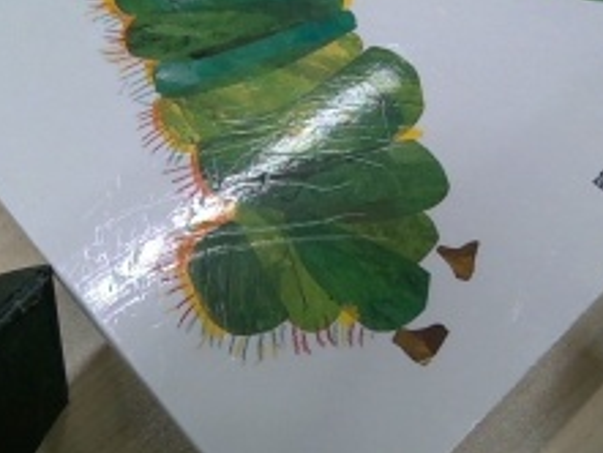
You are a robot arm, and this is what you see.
Operator: Ranking the spot at pixel (1, 424) and the spot at pixel (225, 105) by distance from the camera, which comes out farther?
Robot: The spot at pixel (225, 105) is further away.
Operator: If I'm looking through this camera, how far away is the book @ (487, 140)?
Robot: Looks like 8.9 centimeters.
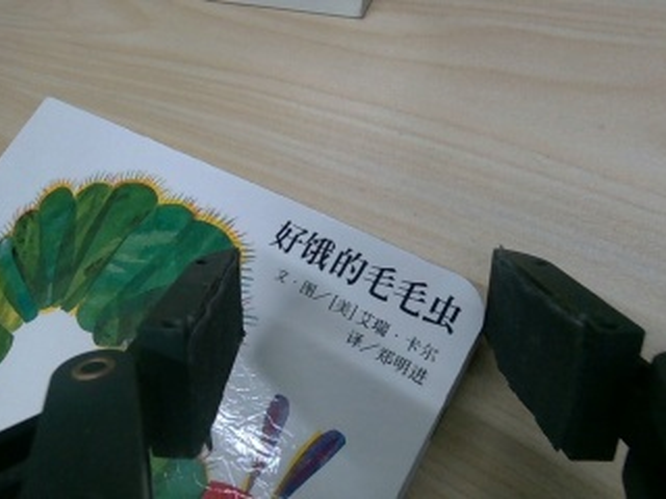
Operator: Ranking the spot at pixel (279, 36) and the book @ (90, 258) by distance from the camera, which comes out farther?
Robot: The spot at pixel (279, 36) is further away.
Operator: If I'm looking through this camera, how far away is the spot at pixel (587, 468)?
Robot: Looks like 9.9 centimeters.
